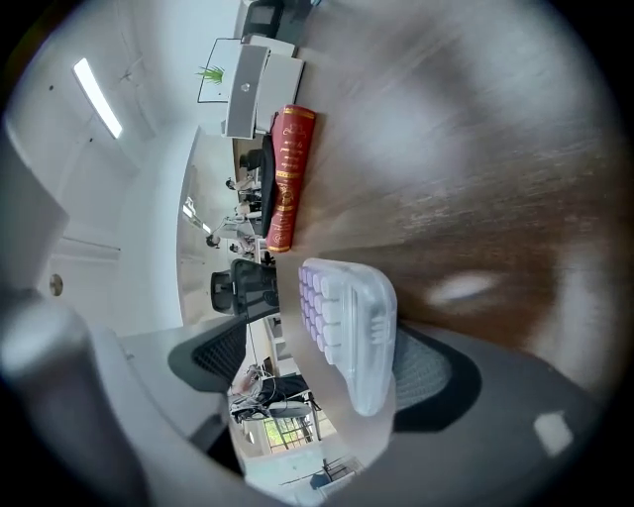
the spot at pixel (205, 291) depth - 4.94 m
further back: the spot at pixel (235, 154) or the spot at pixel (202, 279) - The spot at pixel (202, 279)
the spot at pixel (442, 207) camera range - 0.06 m
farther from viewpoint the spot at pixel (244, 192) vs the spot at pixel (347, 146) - The spot at pixel (244, 192)
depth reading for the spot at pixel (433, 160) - 0.06 m
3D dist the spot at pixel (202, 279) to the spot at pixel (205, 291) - 0.49 m
